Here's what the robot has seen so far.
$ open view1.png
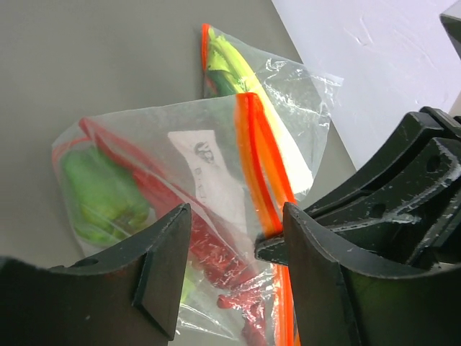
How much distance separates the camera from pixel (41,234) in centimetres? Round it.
Approximately 30 cm.
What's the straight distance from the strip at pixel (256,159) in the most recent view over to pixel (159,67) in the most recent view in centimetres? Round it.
Approximately 34 cm.
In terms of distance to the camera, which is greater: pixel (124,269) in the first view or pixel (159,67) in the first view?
Pixel (159,67) in the first view.
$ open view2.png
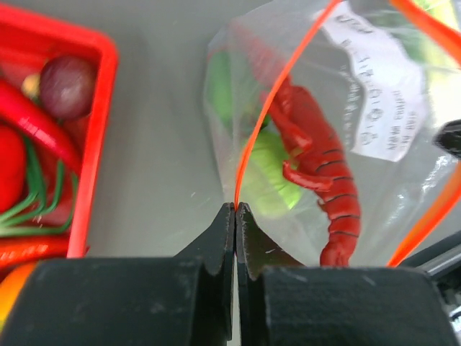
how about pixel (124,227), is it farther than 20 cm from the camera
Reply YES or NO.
YES.
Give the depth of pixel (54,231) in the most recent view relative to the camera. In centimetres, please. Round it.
Approximately 31 cm.
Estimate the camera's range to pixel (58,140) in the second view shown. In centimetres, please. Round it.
Approximately 28 cm.
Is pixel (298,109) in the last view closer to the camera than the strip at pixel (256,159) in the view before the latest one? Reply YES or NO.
NO.
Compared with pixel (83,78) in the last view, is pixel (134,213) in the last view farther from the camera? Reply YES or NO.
YES.
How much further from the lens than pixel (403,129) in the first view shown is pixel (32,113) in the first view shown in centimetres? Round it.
Approximately 17 cm.
